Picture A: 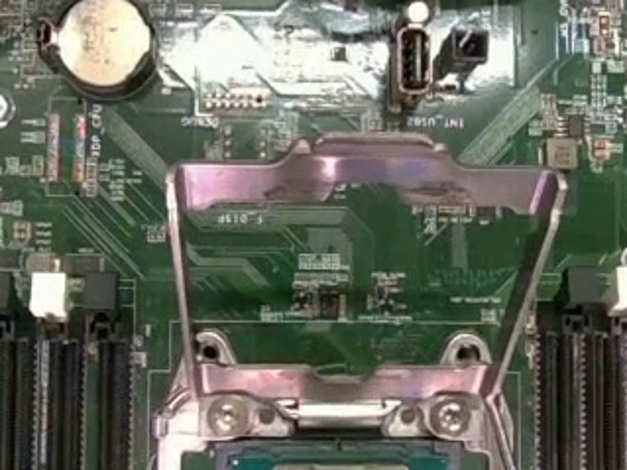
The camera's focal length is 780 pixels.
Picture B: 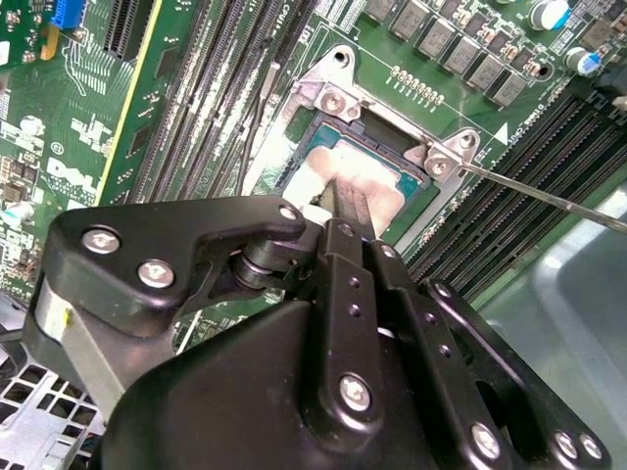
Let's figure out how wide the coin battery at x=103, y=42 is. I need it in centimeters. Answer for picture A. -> 2.3
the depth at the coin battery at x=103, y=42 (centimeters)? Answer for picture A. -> 16.5
